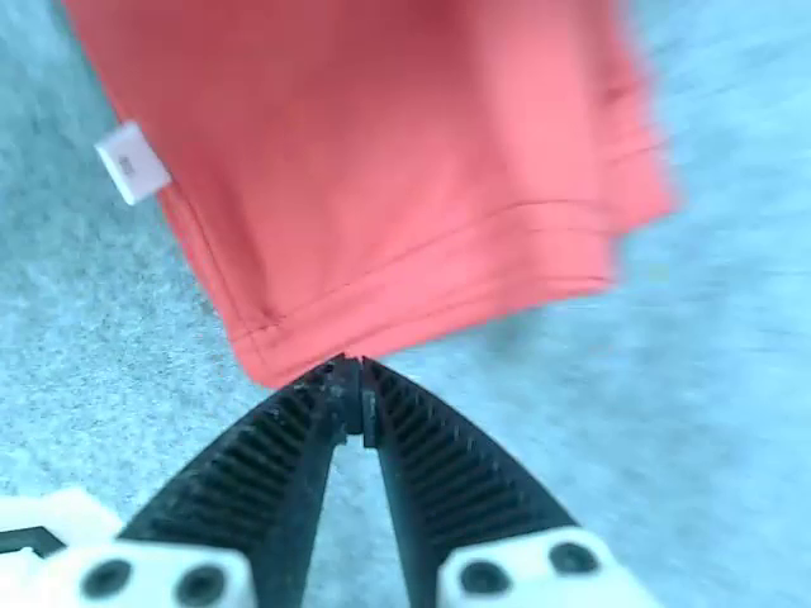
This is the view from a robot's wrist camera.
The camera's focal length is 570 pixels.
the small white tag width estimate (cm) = 1.5
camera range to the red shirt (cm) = 18.4
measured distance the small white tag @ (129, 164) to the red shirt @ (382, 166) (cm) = 7.7
